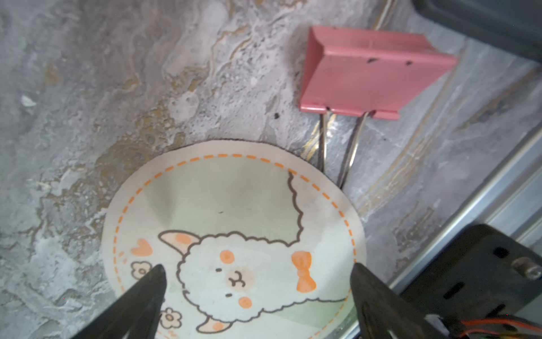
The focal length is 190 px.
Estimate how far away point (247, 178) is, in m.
0.110
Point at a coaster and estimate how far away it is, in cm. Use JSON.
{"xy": [226, 211], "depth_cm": 11.7}
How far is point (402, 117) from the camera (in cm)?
10.2
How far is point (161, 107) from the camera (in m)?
0.101
